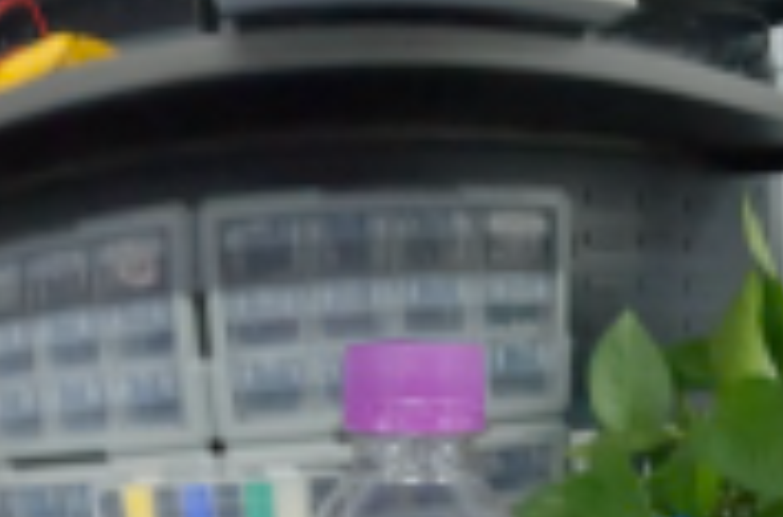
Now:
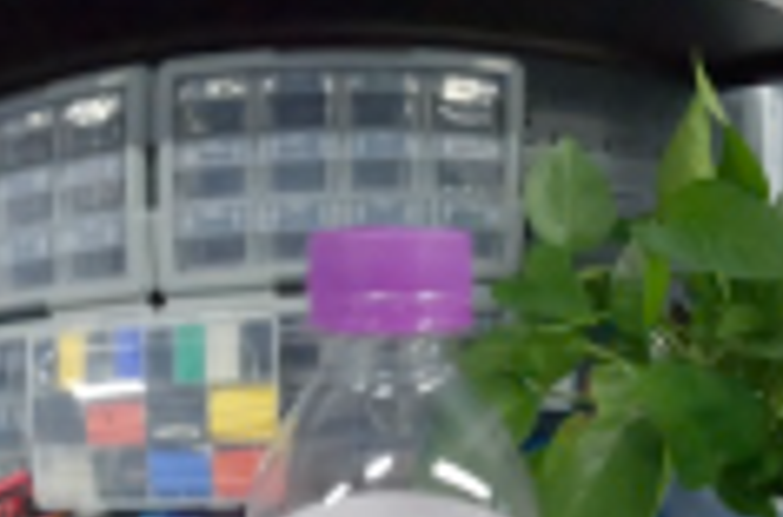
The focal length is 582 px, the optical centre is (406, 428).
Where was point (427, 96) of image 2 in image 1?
[478, 235]
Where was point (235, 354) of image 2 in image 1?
[304, 509]
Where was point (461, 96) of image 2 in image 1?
[510, 233]
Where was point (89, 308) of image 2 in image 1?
[148, 455]
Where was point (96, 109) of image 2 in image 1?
[135, 251]
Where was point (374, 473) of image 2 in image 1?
moved
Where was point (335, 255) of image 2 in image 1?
moved
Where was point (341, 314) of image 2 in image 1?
moved
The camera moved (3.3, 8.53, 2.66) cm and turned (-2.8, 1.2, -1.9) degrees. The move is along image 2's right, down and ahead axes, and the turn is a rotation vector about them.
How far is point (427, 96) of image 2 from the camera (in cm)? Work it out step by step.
In image 1: (478, 235)
Lens distortion: too large to triangulate
Depth by eye ≈ 37.9 cm
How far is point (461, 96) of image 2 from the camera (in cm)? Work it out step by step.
In image 1: (510, 233)
Lens distortion: too large to triangulate
Depth by eye ≈ 38.3 cm
